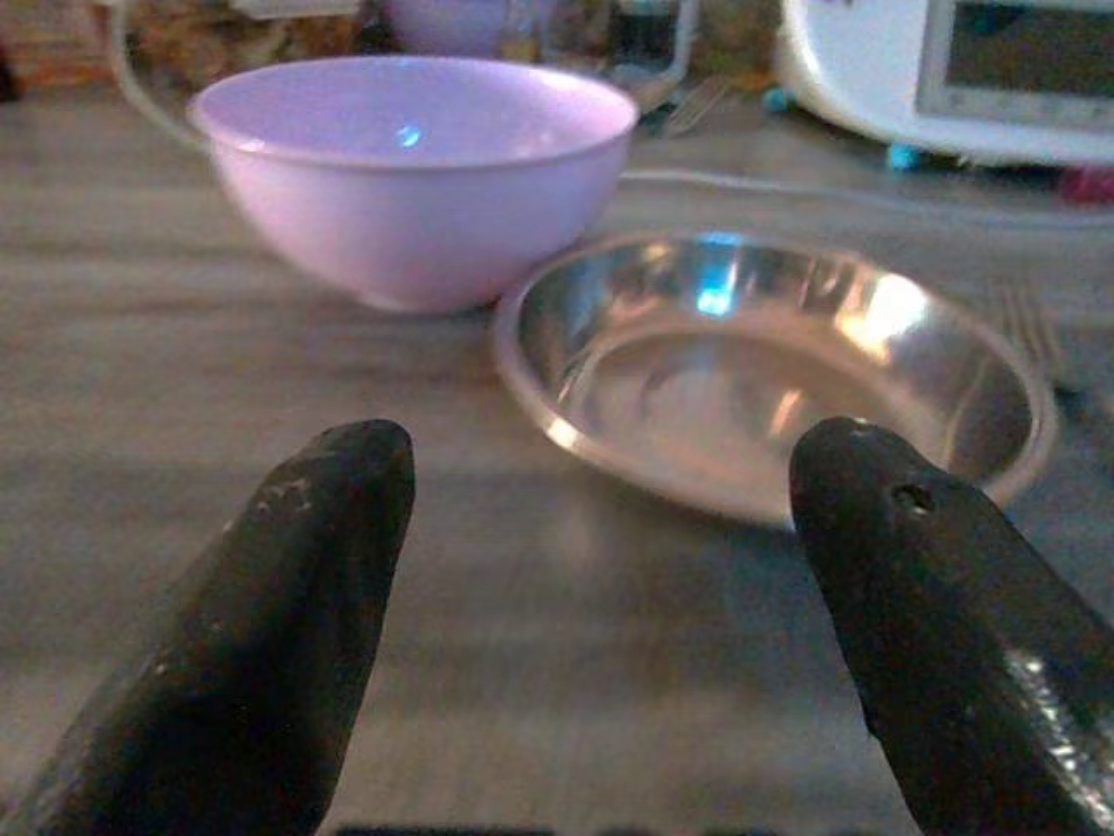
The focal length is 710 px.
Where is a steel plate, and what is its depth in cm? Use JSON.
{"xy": [775, 370], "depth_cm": 23.5}
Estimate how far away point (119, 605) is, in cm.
15.5
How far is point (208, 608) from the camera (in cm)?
6.1
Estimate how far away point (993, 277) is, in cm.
33.8
